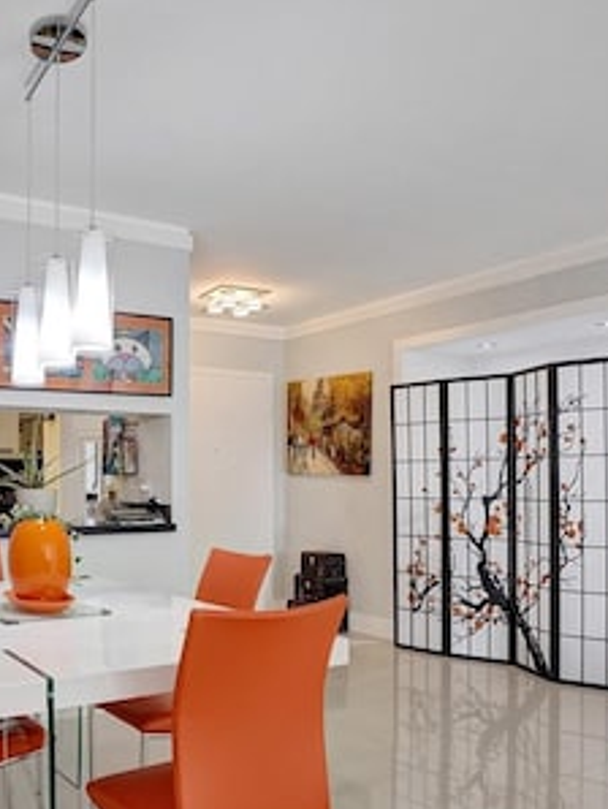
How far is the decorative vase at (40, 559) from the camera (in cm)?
256.1
